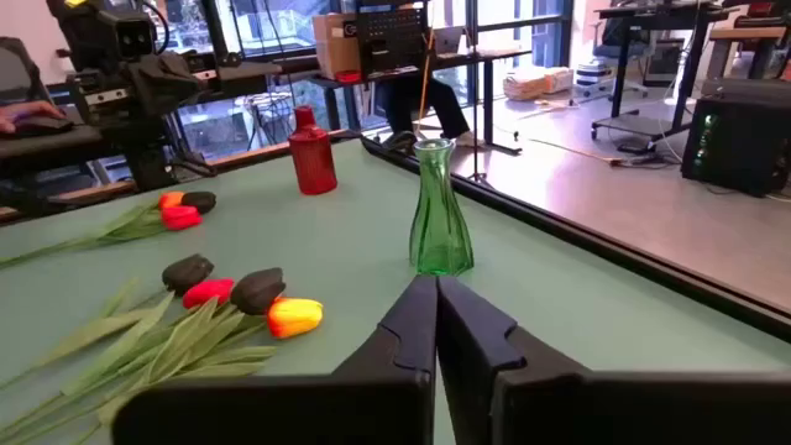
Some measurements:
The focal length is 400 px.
Planning a pinch grasp on the red vase: how wide is it (millimetres)?
Answer:
Just about 55mm.
Can you estimate how wide the orange flower at pixel 294,315 actually is (millimetres)?
Answer:
It's about 29mm across.
Which would be longer on a tape measure, the orange flower at pixel 294,315 or the red vase?
Answer:
It'd be the red vase.
Which is the closer of the two, the orange flower at pixel 294,315 or the red flower at pixel 179,216?
Answer:
The orange flower, it seems.
